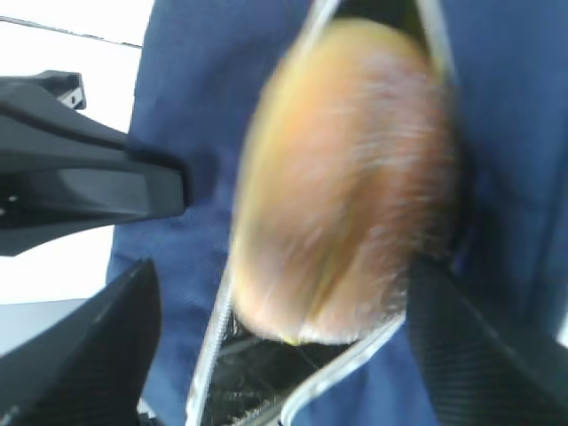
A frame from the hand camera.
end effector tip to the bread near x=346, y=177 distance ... 37 mm
